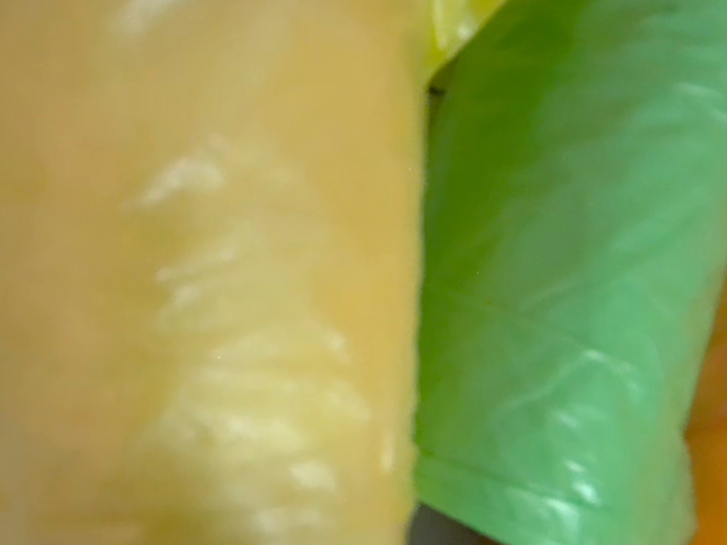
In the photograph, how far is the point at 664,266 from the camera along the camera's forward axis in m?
0.096

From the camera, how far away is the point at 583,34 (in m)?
0.098

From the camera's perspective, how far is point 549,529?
87mm

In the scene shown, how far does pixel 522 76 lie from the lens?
0.322ft

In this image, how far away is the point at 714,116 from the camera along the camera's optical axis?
10.0 centimetres

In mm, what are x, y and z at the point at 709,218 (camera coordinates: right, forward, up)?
(41, 100, 6)

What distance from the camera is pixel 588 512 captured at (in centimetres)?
8.9

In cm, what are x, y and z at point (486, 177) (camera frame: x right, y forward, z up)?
(1.4, 9.6, 1.1)

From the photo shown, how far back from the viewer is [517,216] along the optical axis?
0.093 metres

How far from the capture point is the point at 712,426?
10.8 cm

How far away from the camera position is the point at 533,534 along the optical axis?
3.39 inches

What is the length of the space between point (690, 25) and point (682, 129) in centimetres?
1.2

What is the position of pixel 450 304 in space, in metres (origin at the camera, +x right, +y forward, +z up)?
(0.010, 0.093, -0.004)

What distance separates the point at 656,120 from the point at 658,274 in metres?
0.017
